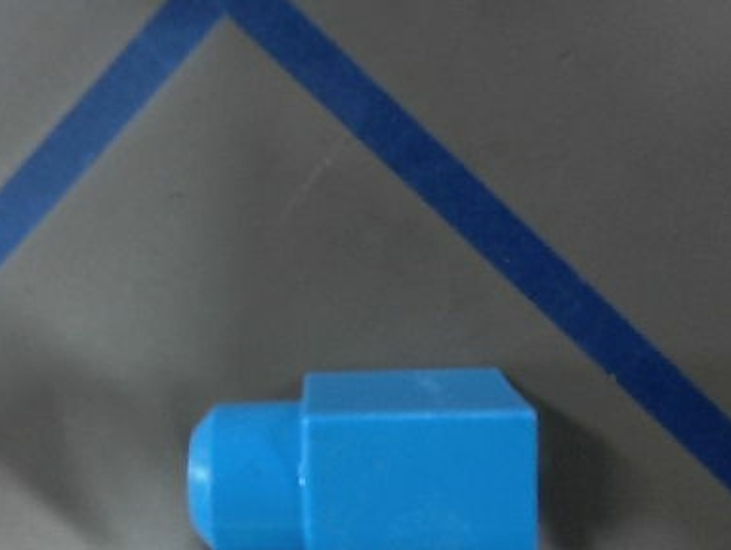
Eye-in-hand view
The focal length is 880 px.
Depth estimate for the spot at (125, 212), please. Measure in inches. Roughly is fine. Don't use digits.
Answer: Seven inches
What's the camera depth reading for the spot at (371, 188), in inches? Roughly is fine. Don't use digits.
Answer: Seven inches
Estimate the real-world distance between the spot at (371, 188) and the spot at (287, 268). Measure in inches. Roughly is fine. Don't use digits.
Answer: One inch
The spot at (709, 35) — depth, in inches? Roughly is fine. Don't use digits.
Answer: Seven inches
